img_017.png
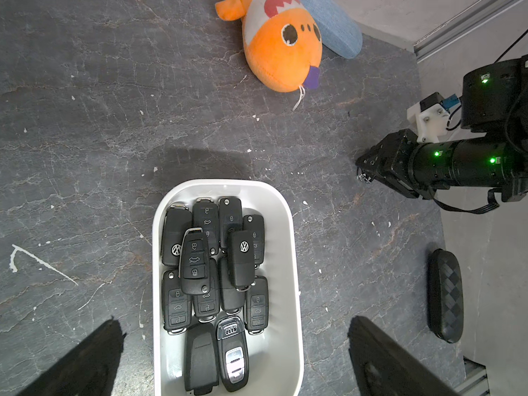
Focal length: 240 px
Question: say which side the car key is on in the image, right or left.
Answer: left

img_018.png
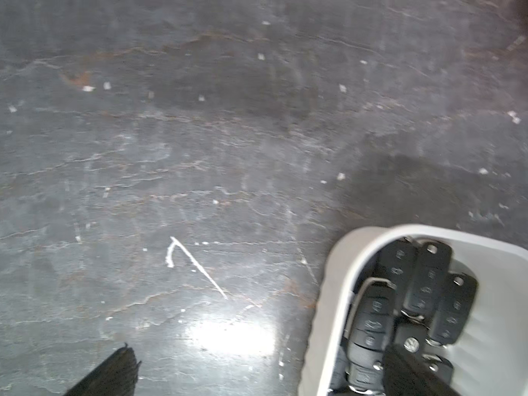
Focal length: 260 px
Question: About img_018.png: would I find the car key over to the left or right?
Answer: right

